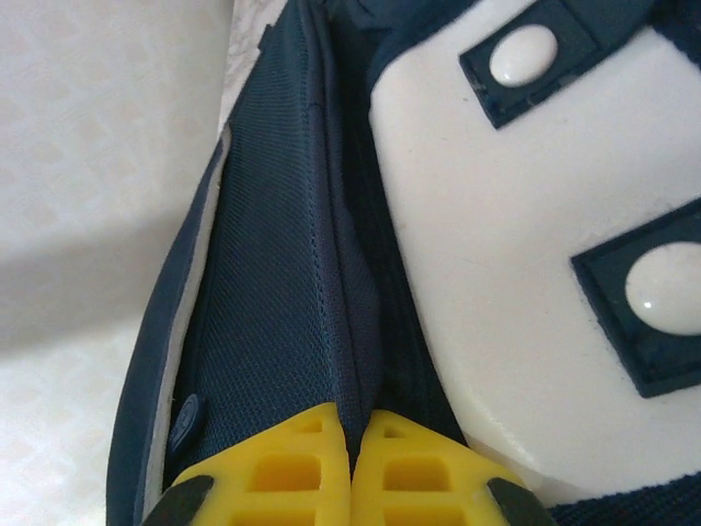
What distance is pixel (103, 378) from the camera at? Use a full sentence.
Looking through the camera, pixel (103, 378) is about 0.525 metres away.
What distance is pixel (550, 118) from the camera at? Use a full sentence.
Looking through the camera, pixel (550, 118) is about 0.089 metres away.
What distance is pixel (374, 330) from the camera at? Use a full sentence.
Looking through the camera, pixel (374, 330) is about 0.096 metres away.
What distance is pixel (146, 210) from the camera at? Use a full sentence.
Looking through the camera, pixel (146, 210) is about 0.528 metres away.
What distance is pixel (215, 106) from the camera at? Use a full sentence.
Looking through the camera, pixel (215, 106) is about 0.562 metres away.
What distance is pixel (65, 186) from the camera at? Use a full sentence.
Looking through the camera, pixel (65, 186) is about 0.469 metres away.
